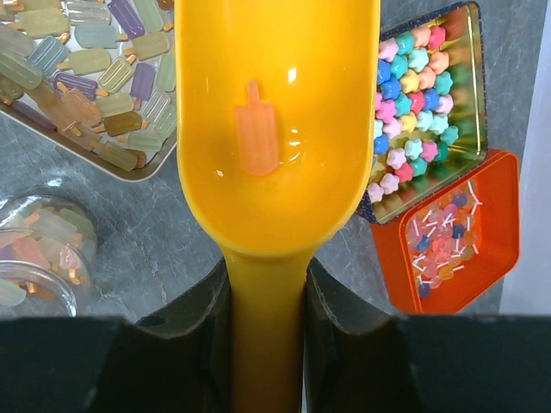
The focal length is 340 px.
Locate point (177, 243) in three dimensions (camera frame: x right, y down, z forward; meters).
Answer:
(-0.091, 0.034, 0.318)

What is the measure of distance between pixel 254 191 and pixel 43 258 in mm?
189

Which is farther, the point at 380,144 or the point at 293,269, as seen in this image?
the point at 380,144

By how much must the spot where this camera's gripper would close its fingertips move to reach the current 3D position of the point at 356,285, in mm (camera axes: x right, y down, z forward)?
(108, 79, 283)

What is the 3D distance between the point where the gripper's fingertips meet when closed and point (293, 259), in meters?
0.05

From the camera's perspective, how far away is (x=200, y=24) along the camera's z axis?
0.10 m

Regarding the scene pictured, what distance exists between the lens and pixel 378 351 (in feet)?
0.14

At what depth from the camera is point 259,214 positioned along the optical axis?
0.11m

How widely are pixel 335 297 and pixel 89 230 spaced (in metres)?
0.23

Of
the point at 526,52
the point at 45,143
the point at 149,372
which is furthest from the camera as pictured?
the point at 526,52

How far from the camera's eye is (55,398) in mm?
29

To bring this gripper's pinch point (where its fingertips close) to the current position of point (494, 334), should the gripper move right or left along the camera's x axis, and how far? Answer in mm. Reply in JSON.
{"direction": "right", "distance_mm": 24}

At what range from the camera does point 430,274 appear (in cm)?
47.4

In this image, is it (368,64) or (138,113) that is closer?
(368,64)

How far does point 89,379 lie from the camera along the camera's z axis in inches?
1.19

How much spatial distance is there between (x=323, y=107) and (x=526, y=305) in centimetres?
65.1

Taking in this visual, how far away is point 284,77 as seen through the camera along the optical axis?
11.3 cm

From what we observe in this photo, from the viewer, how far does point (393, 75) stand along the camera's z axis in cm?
34.6

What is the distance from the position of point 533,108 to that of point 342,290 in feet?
1.77

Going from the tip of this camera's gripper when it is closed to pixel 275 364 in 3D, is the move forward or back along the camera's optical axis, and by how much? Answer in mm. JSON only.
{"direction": "back", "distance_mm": 41}

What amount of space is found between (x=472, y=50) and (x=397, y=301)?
30.8 centimetres

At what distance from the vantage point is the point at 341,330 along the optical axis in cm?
6.1

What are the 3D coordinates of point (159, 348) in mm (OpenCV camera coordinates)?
(-15, 19, 44)

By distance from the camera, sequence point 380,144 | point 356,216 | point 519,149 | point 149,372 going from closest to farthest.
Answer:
point 149,372, point 380,144, point 356,216, point 519,149

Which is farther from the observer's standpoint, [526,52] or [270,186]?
[526,52]

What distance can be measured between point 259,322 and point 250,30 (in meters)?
0.09

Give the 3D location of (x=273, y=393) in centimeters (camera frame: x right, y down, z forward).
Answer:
(0.0, 6.1, 11.0)
